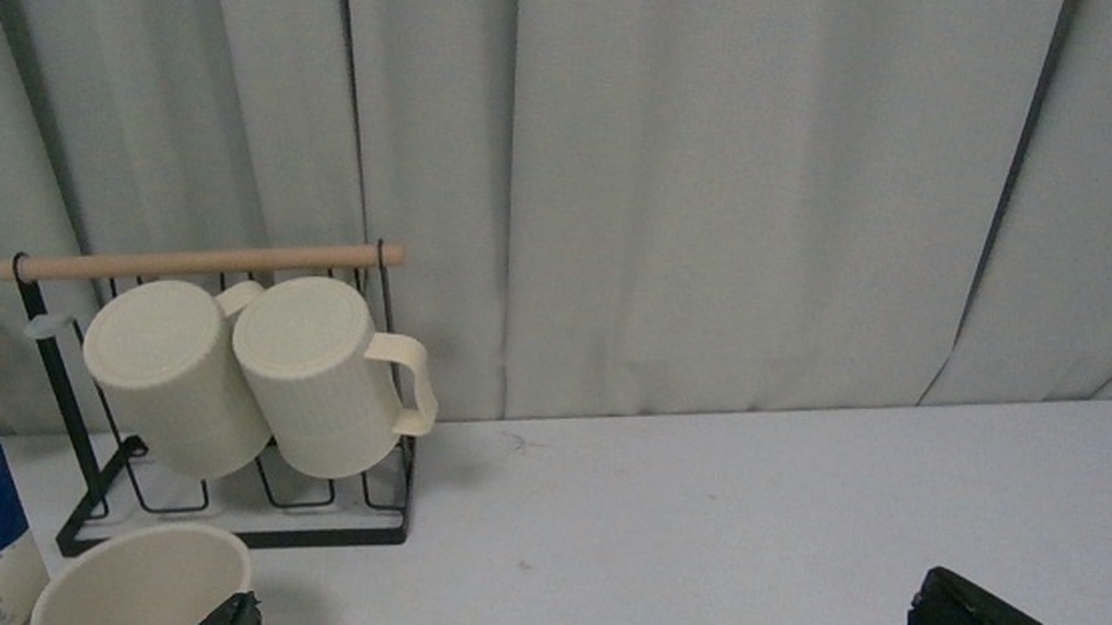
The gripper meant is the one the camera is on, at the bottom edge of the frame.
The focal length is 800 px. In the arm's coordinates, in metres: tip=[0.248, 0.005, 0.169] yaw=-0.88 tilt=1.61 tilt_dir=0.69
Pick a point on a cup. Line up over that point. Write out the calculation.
Cup: at (313, 353)
Spot straight below the gripper: below the picture
Offset right in the picture ≈ -0.103 m
Offset up in the picture ≈ 0.302 m
Picture right, in the arm's axes = (cos(yaw), sin(yaw)) = (cos(-0.88), sin(-0.88)) = (0.637, -0.771)
Picture up, in the arm's axes = (-sin(yaw), cos(yaw)) = (0.771, 0.637)
Move = offset right × picture right + offset up × picture up = -0.103 × (0.637, -0.771) + 0.302 × (0.771, 0.637) = (0.167, 0.272) m
New position = tip + move = (0.248, 0.005) + (0.167, 0.272) = (0.415, 0.277) m
Length of the move = √(0.167² + 0.272²) = 0.319 m
Lined up already (within 0.02 m)? 0.319 ≥ 0.02, so no
